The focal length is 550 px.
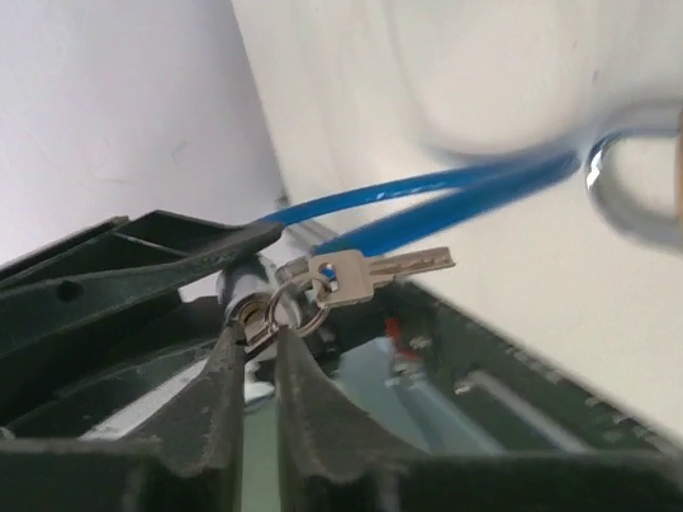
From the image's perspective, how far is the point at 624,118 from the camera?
24.6 centimetres

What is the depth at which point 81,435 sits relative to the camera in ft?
0.64

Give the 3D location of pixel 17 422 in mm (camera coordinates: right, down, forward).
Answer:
(-120, 62, 186)

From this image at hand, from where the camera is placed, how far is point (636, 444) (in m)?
0.32

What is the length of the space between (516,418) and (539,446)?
24 millimetres

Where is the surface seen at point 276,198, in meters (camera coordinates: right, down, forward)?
(-0.101, -0.087, 0.831)

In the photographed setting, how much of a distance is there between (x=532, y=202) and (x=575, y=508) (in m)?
0.30

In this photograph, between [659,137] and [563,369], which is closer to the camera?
[659,137]

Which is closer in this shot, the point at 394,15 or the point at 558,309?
the point at 558,309

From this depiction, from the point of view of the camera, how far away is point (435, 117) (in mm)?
368

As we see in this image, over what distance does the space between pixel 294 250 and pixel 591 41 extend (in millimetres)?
603

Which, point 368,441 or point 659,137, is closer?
point 368,441

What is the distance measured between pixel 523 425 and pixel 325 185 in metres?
0.32

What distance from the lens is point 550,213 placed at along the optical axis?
1.011 ft

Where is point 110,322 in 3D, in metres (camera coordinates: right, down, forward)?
(-0.094, 0.027, 0.211)

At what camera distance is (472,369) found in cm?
45.5

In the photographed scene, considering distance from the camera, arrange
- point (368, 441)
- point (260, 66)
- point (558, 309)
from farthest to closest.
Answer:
1. point (260, 66)
2. point (558, 309)
3. point (368, 441)

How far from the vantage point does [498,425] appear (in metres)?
0.45

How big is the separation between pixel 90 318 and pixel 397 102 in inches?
11.17

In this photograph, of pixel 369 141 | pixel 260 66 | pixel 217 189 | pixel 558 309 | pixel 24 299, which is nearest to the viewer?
pixel 24 299

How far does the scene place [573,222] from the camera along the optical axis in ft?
0.97

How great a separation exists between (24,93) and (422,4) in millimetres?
533

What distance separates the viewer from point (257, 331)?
6.25 inches
